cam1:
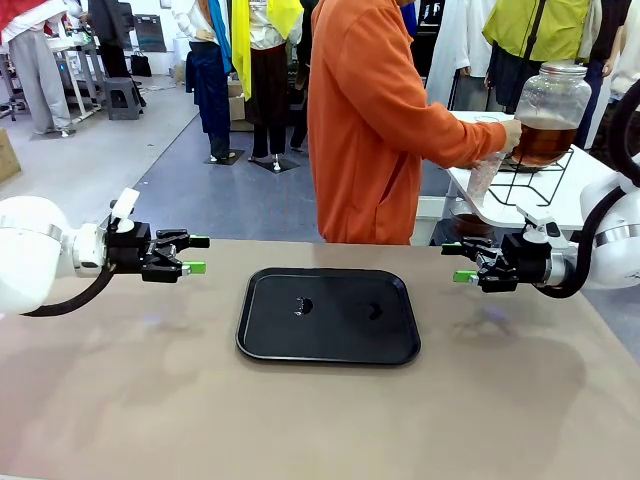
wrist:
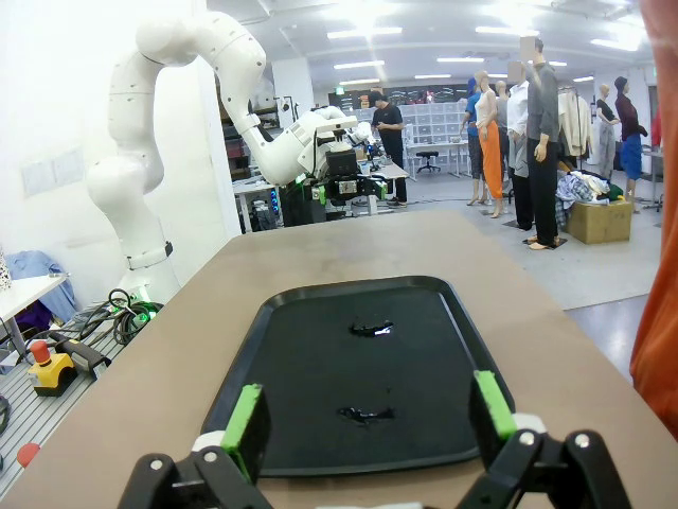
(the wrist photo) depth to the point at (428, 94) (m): 4.99
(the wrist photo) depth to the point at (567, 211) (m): 3.13
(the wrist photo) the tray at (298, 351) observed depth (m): 0.41
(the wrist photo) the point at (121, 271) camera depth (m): 2.08
